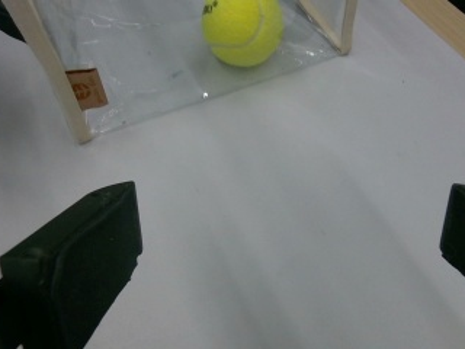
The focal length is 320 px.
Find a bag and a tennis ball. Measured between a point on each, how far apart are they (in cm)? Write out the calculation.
Bag: at (132, 67), depth ≈ 27.2 cm
Tennis ball: at (241, 22), depth ≈ 23.3 cm
Offset in the image plane ≈ 9.9 cm
Depth offset = 27.2 - 23.3 = 3.9 cm
Distance = sqrt(offset in the image plane^2 + depth offset^2) = sqrt(9.9^2 + 3.9^2) = 10.6 cm
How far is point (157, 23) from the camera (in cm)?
30.3
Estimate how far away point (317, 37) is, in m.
0.317
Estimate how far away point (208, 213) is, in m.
0.214
